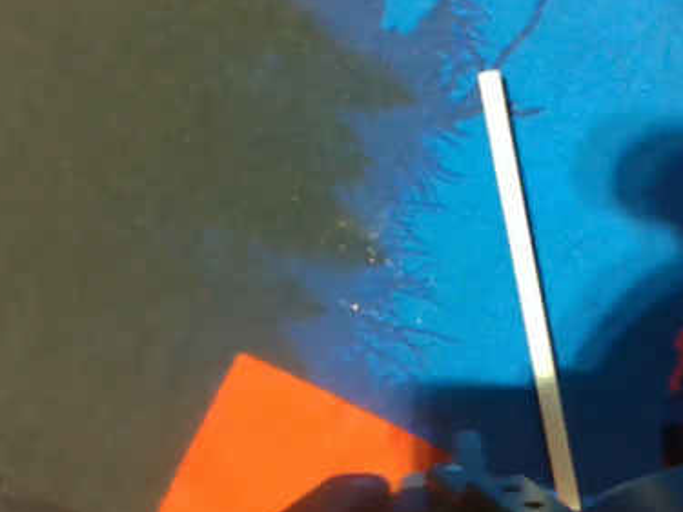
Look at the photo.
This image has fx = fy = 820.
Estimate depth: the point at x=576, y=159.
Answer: 229 millimeters.
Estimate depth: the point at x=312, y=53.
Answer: 240 millimeters.
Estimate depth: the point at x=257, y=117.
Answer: 243 millimeters.
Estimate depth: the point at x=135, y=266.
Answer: 250 millimeters.
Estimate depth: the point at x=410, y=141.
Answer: 236 millimeters.
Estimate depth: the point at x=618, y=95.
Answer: 227 millimeters.
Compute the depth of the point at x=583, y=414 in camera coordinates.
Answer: 232 millimeters.
